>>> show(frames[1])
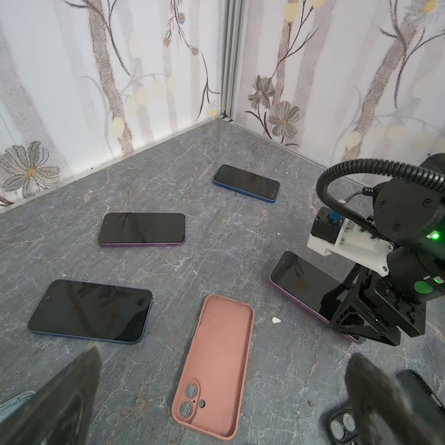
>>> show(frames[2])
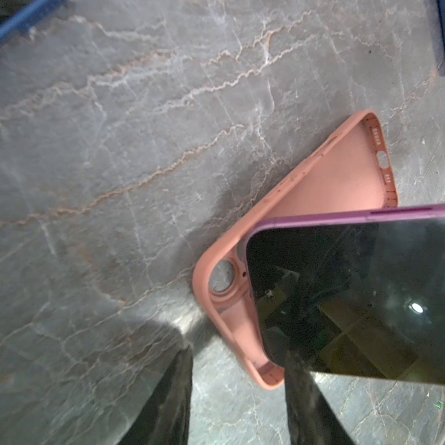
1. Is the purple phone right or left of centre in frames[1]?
left
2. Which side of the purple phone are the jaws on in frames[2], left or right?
left
